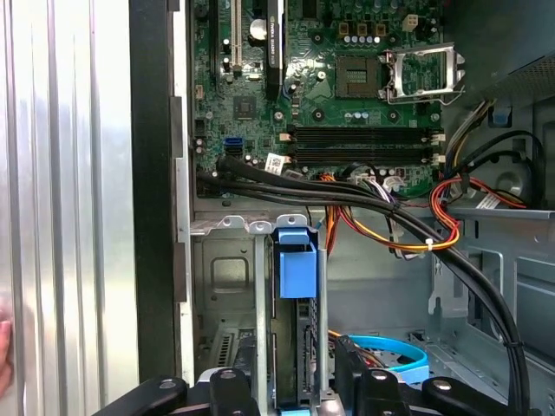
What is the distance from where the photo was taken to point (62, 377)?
13.54 inches

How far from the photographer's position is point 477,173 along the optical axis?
0.357 metres

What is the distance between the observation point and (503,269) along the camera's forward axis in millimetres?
261

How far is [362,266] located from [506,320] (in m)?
0.146

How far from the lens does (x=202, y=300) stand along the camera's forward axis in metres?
0.344

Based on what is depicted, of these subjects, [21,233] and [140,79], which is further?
[21,233]

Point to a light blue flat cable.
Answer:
(414,353)

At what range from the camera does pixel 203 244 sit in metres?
0.344

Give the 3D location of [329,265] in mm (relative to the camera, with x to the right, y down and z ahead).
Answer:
(55, 56, 358)

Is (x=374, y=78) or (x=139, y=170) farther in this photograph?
(x=374, y=78)

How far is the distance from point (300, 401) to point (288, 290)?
0.226 ft

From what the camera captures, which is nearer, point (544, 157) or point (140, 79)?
point (140, 79)

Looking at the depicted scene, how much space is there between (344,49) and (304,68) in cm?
4.4

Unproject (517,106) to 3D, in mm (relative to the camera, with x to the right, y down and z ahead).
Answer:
(249, -110, 352)

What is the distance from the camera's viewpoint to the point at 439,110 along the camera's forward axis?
0.343m

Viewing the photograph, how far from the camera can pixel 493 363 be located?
10.75 inches

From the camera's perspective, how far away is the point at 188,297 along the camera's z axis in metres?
0.183

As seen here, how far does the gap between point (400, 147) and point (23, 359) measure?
0.431 metres
